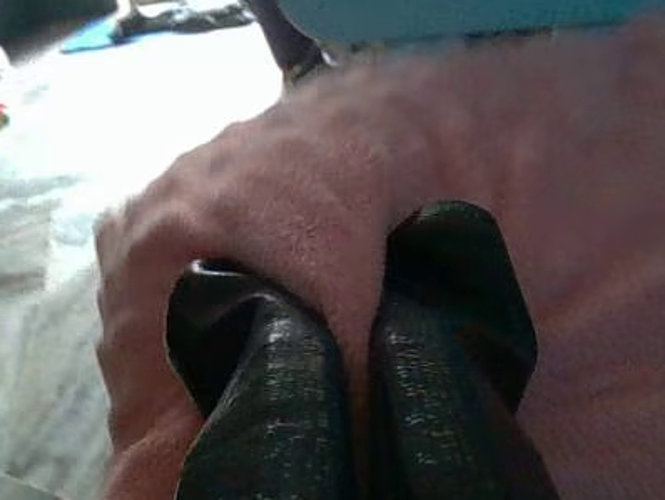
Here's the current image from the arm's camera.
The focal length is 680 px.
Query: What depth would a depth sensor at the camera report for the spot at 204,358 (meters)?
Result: 0.087 m from the camera.
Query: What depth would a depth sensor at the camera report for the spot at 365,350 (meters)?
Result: 0.078 m from the camera.
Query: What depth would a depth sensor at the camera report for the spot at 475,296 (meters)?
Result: 0.089 m from the camera.
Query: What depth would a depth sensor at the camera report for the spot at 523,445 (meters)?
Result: 0.063 m from the camera.
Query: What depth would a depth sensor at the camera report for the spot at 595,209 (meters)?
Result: 0.125 m from the camera.
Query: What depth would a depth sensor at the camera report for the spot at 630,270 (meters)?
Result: 0.108 m from the camera.
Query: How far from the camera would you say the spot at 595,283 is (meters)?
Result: Somewhere near 0.108 m.
